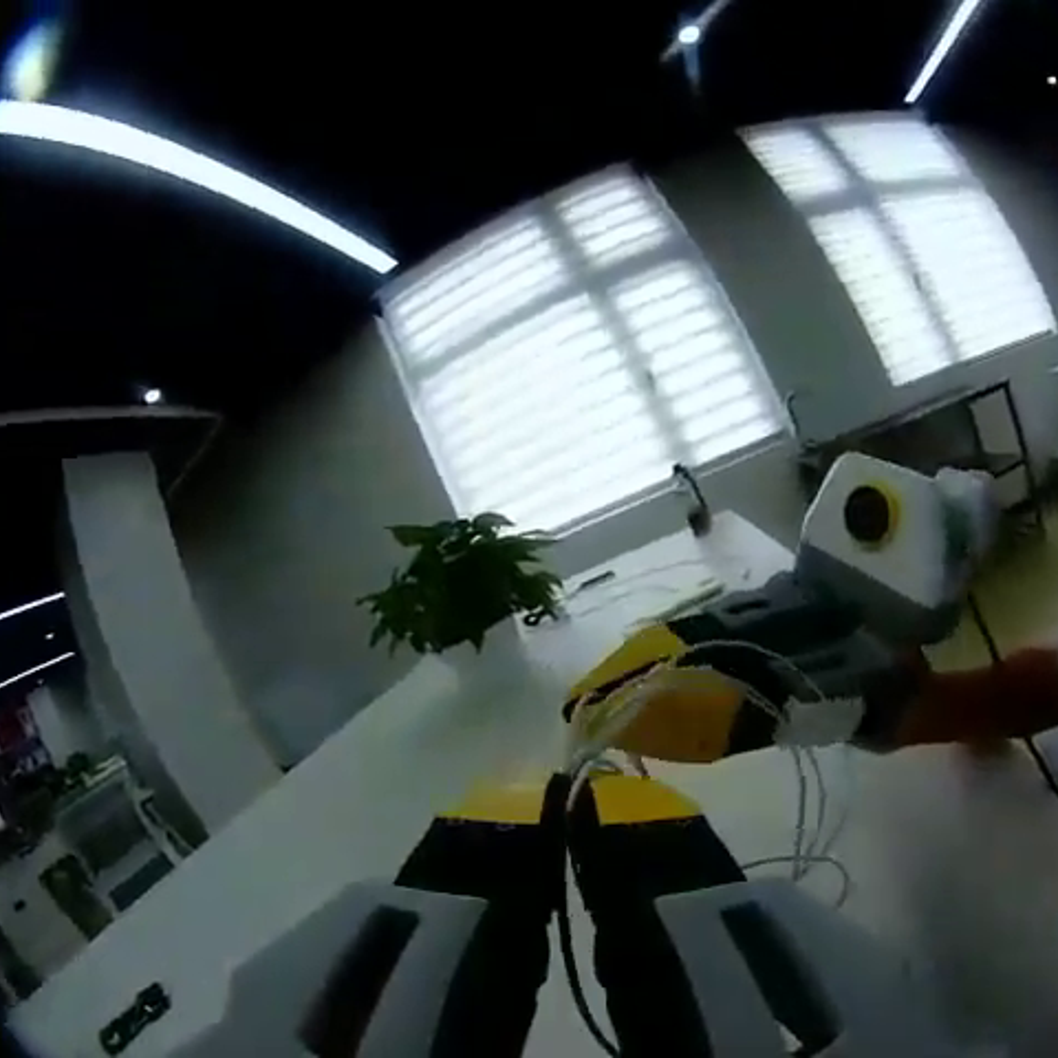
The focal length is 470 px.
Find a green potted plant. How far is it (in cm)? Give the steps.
Position in the image: (474, 574)
Opposite edges: (449, 521), (465, 643)
Size in the image = sqrt((465 - 449)^2 + (643 - 521)^2) = 123 px
Physical size: about 23.3 cm
Distance = focal length * physical size / size in the image = 470 * 23.3 / 123 = 89.0 cm
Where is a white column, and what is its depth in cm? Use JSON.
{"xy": [199, 715], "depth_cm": 187.6}
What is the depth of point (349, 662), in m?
2.79
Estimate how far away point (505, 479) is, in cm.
249.6
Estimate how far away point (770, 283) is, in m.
1.98
